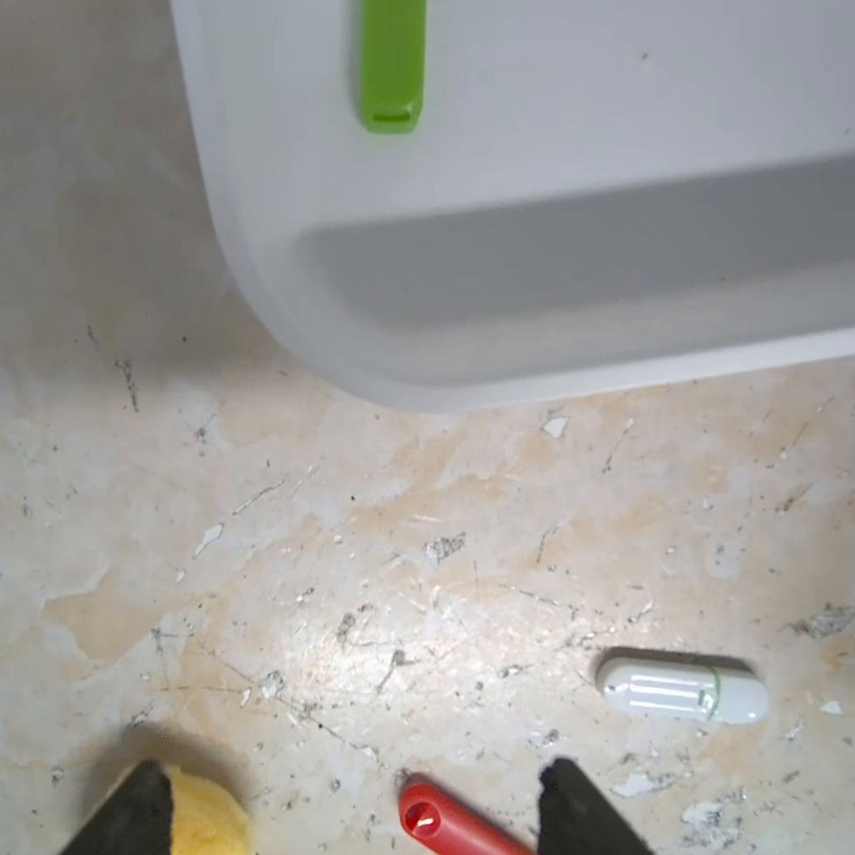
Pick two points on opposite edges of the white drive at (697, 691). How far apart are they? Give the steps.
Physical size: about 6.0 cm
Opposite edges: (598, 680), (769, 699)
Size in the image = sqrt((769 - 598)^2 + (699 - 680)^2) = 172 px
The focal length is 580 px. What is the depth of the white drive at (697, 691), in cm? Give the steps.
Distance = focal length * physical size / size in the image = 580 * 6.0 / 172 = 20.2 cm
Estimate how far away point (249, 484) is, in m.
0.197
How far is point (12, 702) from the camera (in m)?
0.209
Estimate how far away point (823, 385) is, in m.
0.191
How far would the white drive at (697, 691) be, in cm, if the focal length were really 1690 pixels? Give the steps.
Distance = focal length * physical size / size in the image = 1690 * 6.0 / 172 = 59.0 cm
